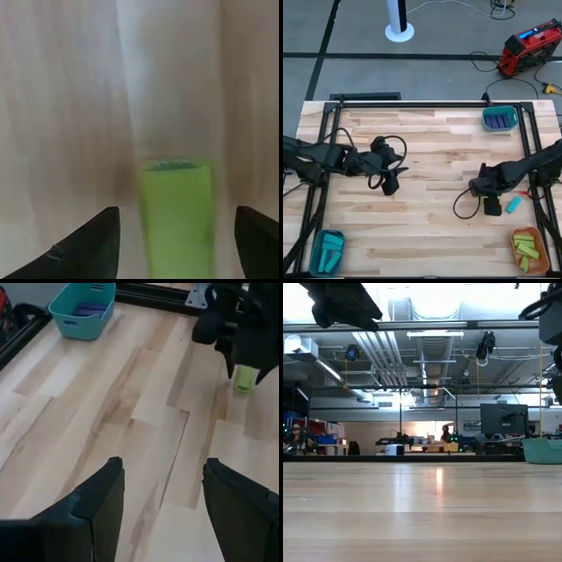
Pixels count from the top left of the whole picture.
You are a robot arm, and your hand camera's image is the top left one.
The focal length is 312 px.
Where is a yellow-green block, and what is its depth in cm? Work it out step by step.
Pixel: (177, 238)
Opposite edges: (147, 252), (213, 250)
Apparent size = √((213 - 147)² + (252 - 250)²) = 66 px
Real size ≈ 2.4 cm
Distance = focal length × real size / apparent size = 312 × 2.4 / 66 = 11.3 cm
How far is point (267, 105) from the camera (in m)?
0.106
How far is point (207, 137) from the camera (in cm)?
11.1
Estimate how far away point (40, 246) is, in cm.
13.1
